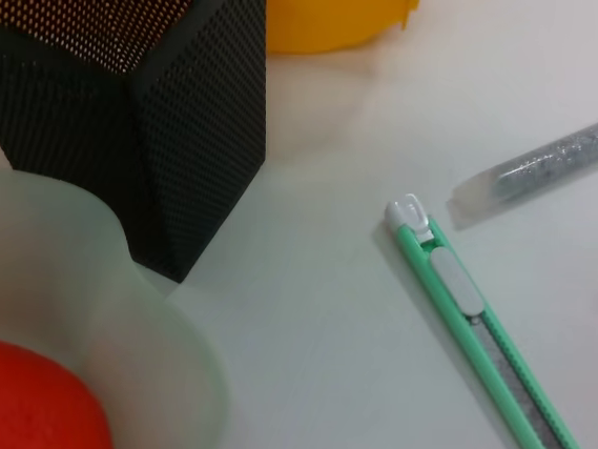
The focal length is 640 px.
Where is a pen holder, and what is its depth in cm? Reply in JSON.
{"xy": [136, 137], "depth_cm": 17.8}
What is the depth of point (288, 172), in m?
0.28
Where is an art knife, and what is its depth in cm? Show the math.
Position in the image: (483, 347)
Edge pixels: (469, 367), (512, 342)
Span in the image = sqrt((512 - 469)**2 + (367 - 342)**2) = 50 px
True span ~ 1.7 cm
Depth = focal length * true span / span in the image = 640 * 1.7 / 50 = 21.8 cm
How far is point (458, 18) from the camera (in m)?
0.33
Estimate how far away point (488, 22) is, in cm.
32.3
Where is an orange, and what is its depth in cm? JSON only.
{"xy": [11, 420], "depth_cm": 17.6}
